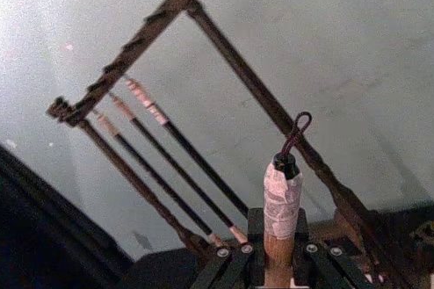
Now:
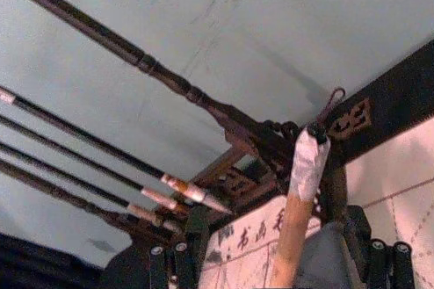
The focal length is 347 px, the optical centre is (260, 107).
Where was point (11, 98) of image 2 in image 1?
[164, 121]
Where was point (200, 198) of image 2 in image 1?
hidden
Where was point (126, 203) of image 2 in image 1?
[209, 231]
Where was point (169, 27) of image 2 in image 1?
[298, 88]
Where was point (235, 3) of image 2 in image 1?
[368, 88]
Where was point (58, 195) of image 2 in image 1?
[149, 199]
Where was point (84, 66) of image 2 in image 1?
[206, 92]
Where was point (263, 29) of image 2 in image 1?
[385, 117]
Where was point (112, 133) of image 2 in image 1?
[202, 152]
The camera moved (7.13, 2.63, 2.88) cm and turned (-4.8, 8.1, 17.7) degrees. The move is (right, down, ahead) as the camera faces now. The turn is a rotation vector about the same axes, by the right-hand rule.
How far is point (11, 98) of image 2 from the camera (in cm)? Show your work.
In image 1: (164, 121)
Lens distortion: small
With the camera's turn undone = (164, 121) rotated by (4.8, -8.1, -17.7) degrees = (115, 130)
Disparity in x = 115 - 11 = 104 px
Pixels from centre = 115 - 260 = -145 px
Depth = (focal length * move right - pixels from centre * move ahead) / disparity = (347 * 7.13 - (-145) * 2.88) / 104 = (2474.11 - (-417.6)) / 104 = 2891.71 / 104 = 27.8 cm
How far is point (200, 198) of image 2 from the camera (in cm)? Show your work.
In image 1: hidden, so can't triangulate
Depth by eye ≈ 33.3 cm
